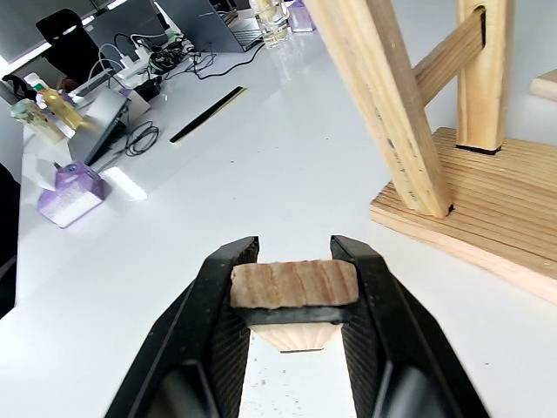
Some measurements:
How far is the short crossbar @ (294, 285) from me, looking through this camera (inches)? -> Depth: 2.7 in.
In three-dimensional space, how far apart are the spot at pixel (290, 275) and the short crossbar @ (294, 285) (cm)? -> They're about 0.3 cm apart.
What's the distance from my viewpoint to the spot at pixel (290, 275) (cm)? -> It's 7.0 cm away.
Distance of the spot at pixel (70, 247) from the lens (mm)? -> It's about 478 mm away.
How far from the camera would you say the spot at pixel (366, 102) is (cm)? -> Somewhere near 16.8 cm.
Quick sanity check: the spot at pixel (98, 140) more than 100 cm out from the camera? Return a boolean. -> False
